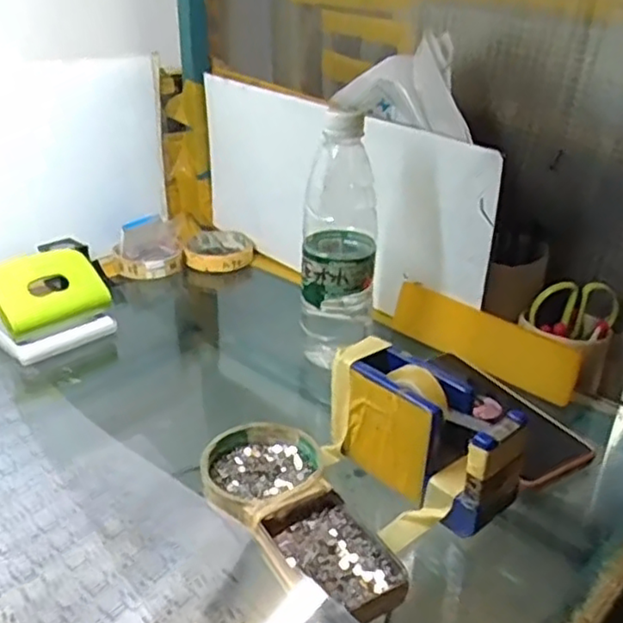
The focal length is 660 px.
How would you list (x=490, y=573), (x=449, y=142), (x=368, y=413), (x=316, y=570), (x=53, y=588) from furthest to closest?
(x=490, y=573)
(x=449, y=142)
(x=368, y=413)
(x=316, y=570)
(x=53, y=588)

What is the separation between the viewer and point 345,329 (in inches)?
23.65

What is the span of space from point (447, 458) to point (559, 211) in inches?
13.24

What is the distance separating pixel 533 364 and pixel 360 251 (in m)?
0.18

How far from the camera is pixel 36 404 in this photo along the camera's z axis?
545mm

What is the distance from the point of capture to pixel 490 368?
632 mm

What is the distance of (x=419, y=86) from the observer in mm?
678

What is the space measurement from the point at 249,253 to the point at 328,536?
492 mm

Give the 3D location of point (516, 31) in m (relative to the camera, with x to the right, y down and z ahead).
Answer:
(0.206, -0.281, 0.664)

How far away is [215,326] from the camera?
1.00 m

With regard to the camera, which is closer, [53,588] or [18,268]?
[53,588]

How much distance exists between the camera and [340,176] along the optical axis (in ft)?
1.89

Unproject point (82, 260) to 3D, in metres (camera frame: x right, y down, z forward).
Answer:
(-0.229, -0.051, 0.662)

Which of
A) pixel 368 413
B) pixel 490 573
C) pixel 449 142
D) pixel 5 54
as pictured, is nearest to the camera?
pixel 368 413

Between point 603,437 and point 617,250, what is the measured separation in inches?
6.96

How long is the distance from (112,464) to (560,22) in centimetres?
55.6

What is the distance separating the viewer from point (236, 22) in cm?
101.5

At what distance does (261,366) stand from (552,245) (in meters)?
0.43

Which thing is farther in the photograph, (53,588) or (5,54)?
(5,54)

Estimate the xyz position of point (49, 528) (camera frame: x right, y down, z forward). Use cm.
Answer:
(-16.3, 13.5, 41.2)

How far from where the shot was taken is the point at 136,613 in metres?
0.31

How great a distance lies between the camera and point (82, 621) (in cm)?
32.5
